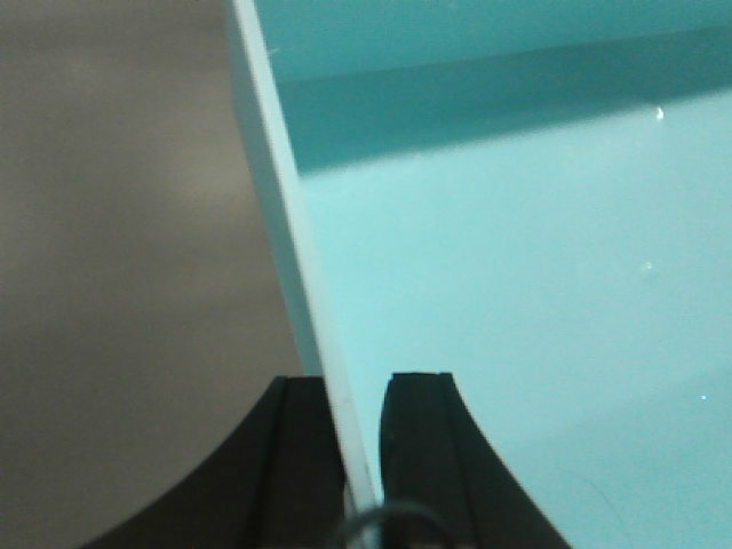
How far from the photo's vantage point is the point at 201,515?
7.0 cm

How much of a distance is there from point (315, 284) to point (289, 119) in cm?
12.6

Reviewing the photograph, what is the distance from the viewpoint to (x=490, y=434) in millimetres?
203

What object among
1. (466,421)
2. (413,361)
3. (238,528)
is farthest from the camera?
(413,361)

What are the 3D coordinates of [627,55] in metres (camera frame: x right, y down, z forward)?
(0.127, -0.090, 0.264)

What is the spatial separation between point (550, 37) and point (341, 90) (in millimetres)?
99

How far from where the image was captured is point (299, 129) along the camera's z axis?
213 millimetres

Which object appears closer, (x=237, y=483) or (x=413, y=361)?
(x=237, y=483)

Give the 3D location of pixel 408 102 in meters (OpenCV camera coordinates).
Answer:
(0.023, -0.059, 0.228)

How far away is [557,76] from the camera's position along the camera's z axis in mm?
251

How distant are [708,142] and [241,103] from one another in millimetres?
213

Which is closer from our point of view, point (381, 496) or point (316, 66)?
point (381, 496)

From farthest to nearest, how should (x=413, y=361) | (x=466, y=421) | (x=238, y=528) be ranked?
1. (x=413, y=361)
2. (x=466, y=421)
3. (x=238, y=528)

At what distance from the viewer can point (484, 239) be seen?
22.0cm

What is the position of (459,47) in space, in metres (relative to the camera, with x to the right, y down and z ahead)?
(0.044, -0.084, 0.234)

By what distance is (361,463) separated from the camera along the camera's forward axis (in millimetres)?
85

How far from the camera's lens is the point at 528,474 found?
0.201 metres

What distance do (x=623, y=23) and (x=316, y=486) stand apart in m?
0.259

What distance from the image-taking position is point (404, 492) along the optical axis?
0.074 metres

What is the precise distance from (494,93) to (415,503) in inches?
7.84

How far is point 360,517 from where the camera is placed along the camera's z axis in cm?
7.7

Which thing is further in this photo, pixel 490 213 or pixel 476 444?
pixel 490 213

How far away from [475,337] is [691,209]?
4.74 inches
